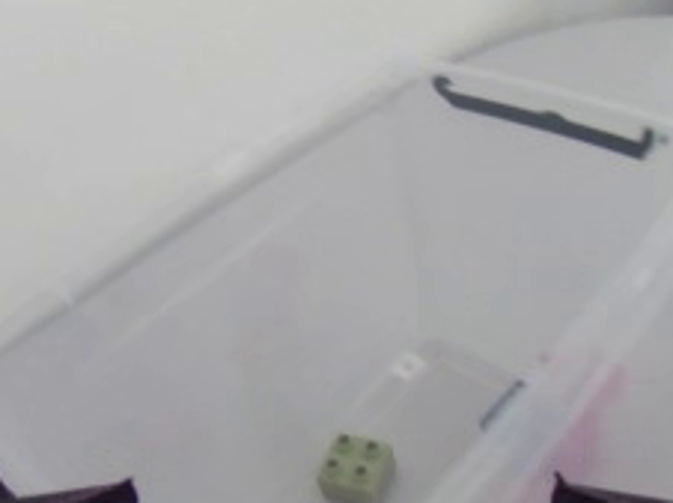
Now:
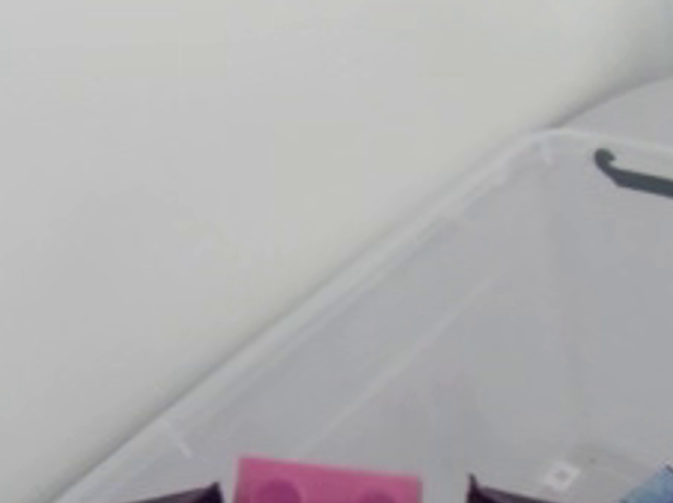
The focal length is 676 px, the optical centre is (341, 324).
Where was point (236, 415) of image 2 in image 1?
[111, 278]
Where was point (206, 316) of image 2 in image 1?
[106, 225]
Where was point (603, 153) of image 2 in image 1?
[440, 78]
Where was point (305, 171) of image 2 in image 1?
[201, 95]
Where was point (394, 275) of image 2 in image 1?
[249, 172]
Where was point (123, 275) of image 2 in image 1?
[32, 184]
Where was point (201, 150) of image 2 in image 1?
[107, 73]
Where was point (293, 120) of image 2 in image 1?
[193, 49]
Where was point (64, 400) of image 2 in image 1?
out of view
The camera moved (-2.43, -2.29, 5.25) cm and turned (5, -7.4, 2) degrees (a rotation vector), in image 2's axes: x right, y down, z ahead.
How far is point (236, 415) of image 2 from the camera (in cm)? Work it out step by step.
Same point in image 1: (111, 278)
Lens distortion: too large to triangulate
Estimated depth ≈ 22.6 cm
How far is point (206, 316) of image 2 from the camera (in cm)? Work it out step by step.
Same point in image 1: (106, 225)
Lens distortion: too large to triangulate
Estimated depth ≈ 50.9 cm
